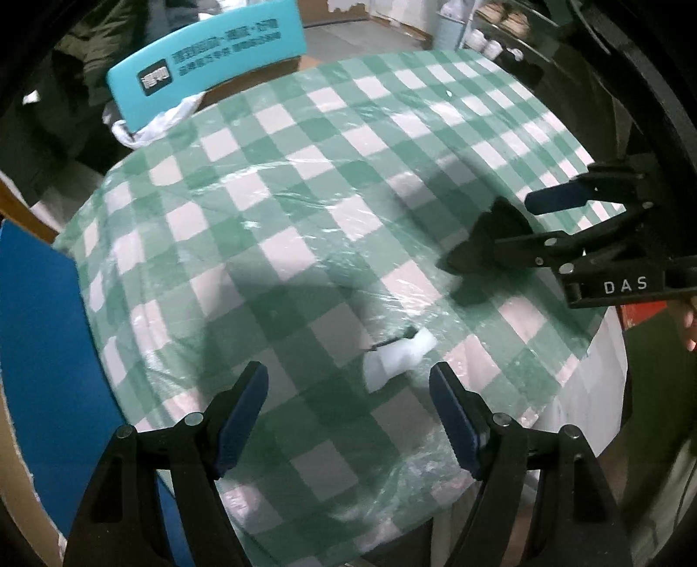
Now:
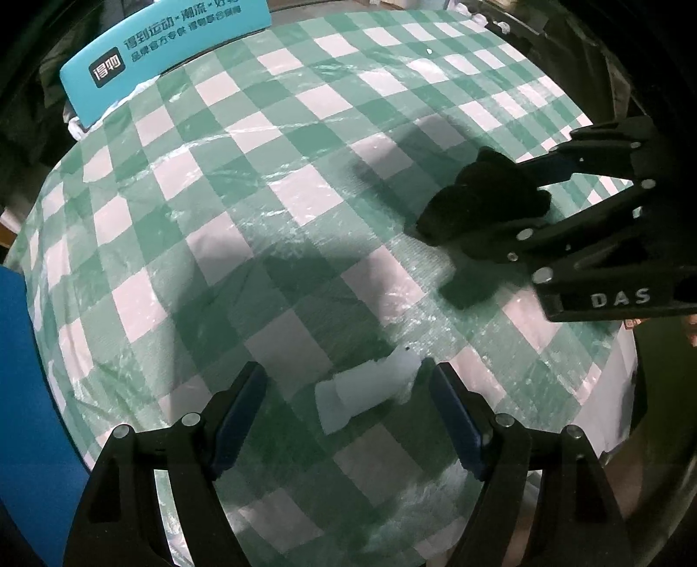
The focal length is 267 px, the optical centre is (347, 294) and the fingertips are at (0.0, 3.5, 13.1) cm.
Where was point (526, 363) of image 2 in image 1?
[516, 349]
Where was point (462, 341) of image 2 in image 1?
[467, 330]
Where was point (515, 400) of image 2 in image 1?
[506, 376]
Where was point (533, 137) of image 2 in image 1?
[533, 172]
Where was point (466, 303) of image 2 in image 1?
[471, 304]
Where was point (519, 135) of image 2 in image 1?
[520, 171]
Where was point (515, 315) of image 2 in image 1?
[508, 314]
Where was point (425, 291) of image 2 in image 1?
[441, 294]
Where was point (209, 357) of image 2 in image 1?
[279, 335]
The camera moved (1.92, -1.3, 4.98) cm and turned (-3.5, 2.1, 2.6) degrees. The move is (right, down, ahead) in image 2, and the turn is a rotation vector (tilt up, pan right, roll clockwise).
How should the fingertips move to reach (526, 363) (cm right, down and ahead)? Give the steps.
In image 1: (516, 349)
Lens distortion: too large to triangulate
Depth ≈ 11.9 cm
Right of the camera ≈ 9.9 cm
Down from the camera ≈ 3.8 cm
Offset = (right, down, depth) − fingertips = (9.9, 3.8, 11.9) − (0.0, 3.5, 13.1) = (9.9, 0.3, -1.2) cm
Between the fingers? no
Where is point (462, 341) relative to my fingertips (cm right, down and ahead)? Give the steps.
In image 1: (467, 330)
Lens distortion: small
Corrected for the turn = (467, 330) rotated by (3.5, -2.1, -2.6) degrees = (456, 308)
Shift in y = 308 − 341 = -33 px
Pixels from centre = 308 − 294 = 14 px
Depth = (focal length × move down − pixels from centre × move ahead) / shift = (267 × (-1.3) − 14 × 4.98) / (-33) = (-347.1 − 69.72) / (-33) = -416.82 / (-33) = 12.6 cm
Right of the camera ≈ 5.9 cm
Down from the camera ≈ 2.4 cm
Offset = (right, down, depth) − fingertips = (5.9, 2.4, 12.6) − (0.0, 3.5, 13.1) = (5.9, -1.1, -0.5) cm
Between the fingers? no
